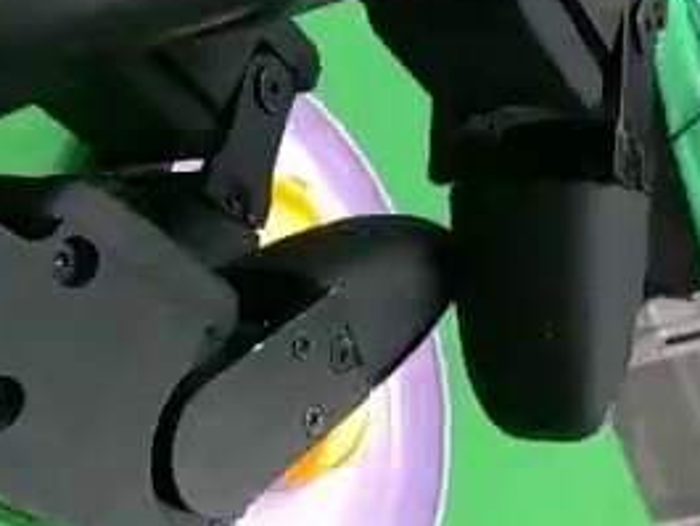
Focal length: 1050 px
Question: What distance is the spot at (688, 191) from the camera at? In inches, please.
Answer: Looks like 42.9 inches.

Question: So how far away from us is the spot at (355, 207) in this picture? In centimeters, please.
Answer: Maybe 42.7 centimeters.

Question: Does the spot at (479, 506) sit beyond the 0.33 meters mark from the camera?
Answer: Yes

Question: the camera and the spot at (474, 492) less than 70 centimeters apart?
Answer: Yes

